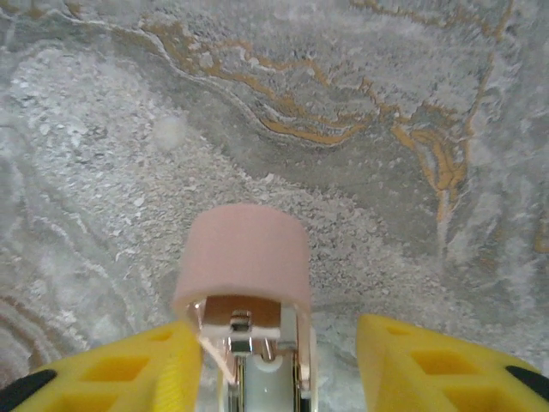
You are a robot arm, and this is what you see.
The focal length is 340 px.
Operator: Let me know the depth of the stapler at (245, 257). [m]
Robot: 0.049m
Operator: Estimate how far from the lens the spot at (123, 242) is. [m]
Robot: 0.119m
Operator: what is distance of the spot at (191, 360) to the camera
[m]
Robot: 0.085m
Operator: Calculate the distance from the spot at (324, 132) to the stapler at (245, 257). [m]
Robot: 0.077m
